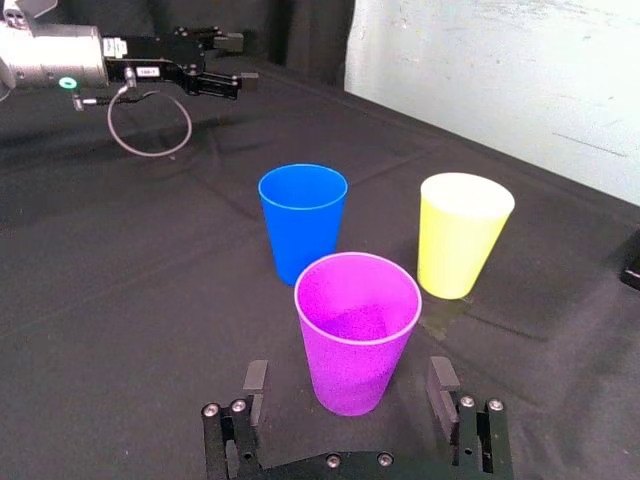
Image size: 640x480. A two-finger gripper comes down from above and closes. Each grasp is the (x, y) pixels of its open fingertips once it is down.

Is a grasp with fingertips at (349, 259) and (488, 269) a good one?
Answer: No

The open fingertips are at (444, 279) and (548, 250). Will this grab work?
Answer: No

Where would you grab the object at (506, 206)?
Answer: [[401, 211], [517, 240]]

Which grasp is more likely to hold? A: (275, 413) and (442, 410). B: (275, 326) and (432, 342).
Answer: B

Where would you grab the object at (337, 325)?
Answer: [[276, 320], [433, 341]]

